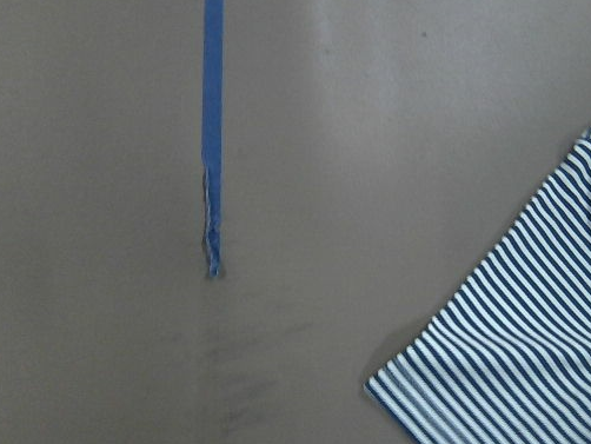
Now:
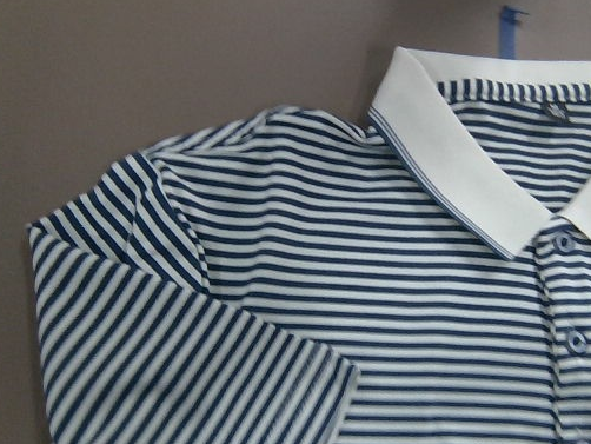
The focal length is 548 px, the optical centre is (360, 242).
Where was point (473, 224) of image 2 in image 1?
out of view
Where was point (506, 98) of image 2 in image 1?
out of view
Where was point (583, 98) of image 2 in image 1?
out of view
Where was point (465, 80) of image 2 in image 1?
out of view
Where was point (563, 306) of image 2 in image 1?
out of view
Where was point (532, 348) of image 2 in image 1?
out of view
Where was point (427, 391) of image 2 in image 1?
out of view
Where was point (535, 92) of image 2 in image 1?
out of view
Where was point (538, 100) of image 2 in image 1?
out of view
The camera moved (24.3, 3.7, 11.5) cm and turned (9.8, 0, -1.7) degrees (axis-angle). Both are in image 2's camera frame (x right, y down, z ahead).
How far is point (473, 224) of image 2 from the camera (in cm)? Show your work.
Same point in image 1: out of view, so can't triangulate
Depth ≈ 26.1 cm
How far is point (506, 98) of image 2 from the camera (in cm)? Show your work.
Same point in image 1: out of view, so can't triangulate
Depth ≈ 29.0 cm
